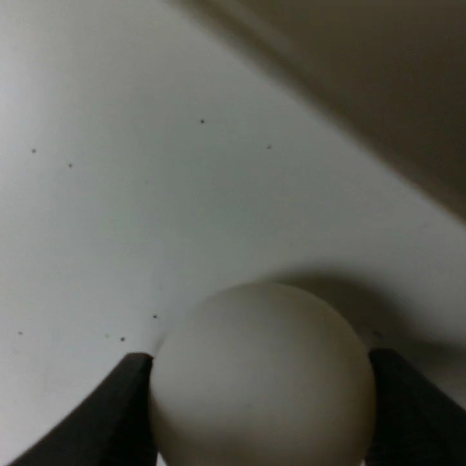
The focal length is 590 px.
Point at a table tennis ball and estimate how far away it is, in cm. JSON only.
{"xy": [262, 399], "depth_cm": 8.9}
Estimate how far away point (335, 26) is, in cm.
11.1
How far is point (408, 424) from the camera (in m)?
0.095
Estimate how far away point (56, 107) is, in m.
0.114
